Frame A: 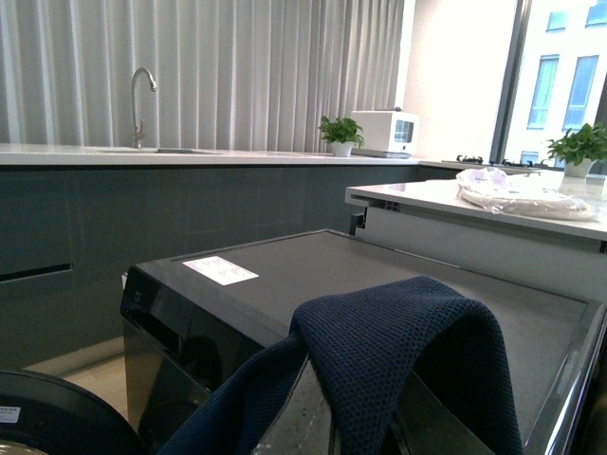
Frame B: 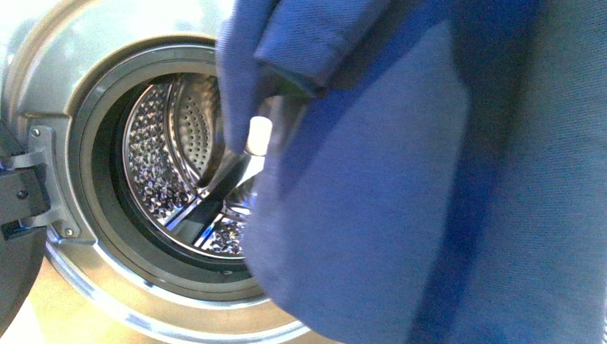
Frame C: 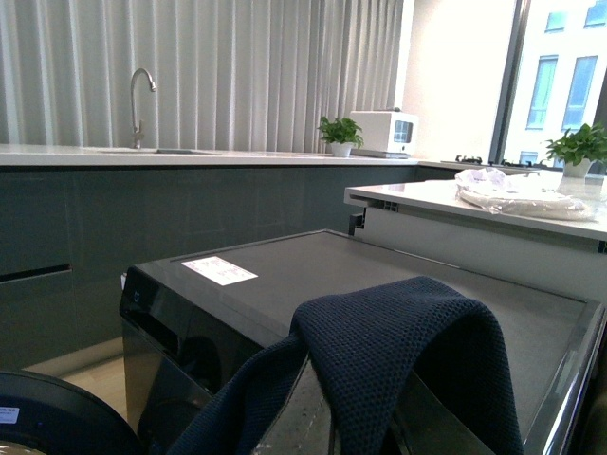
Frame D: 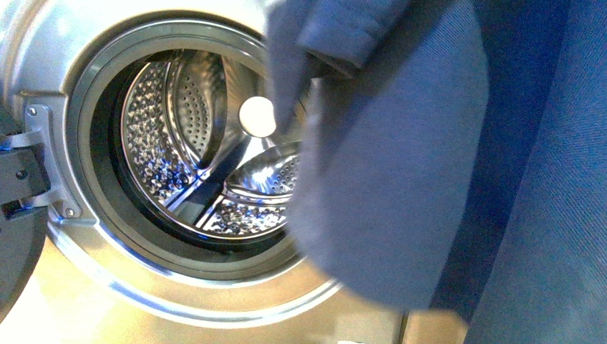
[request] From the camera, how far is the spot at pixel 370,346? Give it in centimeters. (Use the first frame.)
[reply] about 7.1 cm
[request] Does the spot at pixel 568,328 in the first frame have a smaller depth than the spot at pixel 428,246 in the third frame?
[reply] yes
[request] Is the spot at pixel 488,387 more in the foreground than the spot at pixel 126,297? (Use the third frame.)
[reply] yes
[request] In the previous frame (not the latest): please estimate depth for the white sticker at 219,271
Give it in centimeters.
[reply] about 65.5 cm
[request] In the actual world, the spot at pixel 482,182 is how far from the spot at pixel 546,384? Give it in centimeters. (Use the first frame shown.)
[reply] about 64.8 cm
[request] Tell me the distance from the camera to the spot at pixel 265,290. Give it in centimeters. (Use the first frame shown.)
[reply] about 59.3 cm
